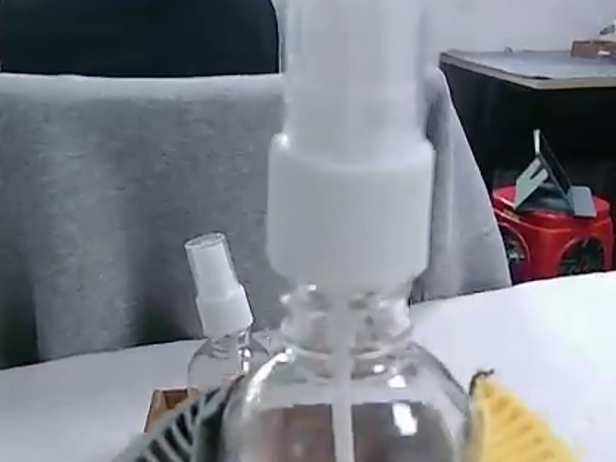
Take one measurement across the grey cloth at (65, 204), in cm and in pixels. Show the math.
Real span ≈ 19.2 cm
Edge pixels: (65, 77), (65, 355)
Span in the image = 355 − 77 = 278 px
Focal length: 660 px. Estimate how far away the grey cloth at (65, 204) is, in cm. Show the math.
Distance from the camera = focal length × real span ÷ span in the image = 660 × 19.2 ÷ 278 = 45.6 cm
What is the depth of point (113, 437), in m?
0.429
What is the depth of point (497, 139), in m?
2.059
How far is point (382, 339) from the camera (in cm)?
9.7
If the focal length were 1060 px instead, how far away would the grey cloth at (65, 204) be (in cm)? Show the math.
Distance from the camera = focal length × real span ÷ span in the image = 1060 × 19.2 ÷ 278 = 73.2 cm
